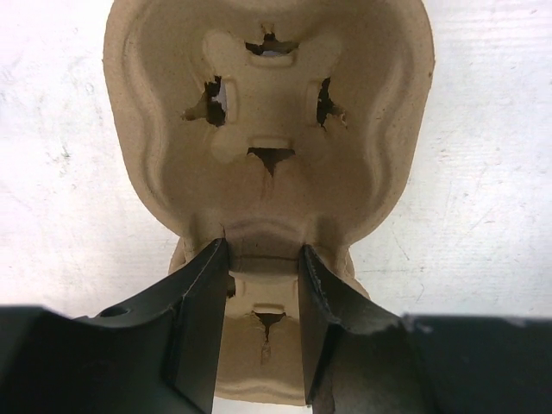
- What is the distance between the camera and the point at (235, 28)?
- Around 13 centimeters
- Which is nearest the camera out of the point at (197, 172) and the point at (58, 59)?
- The point at (197, 172)
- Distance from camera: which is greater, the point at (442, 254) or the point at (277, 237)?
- The point at (442, 254)
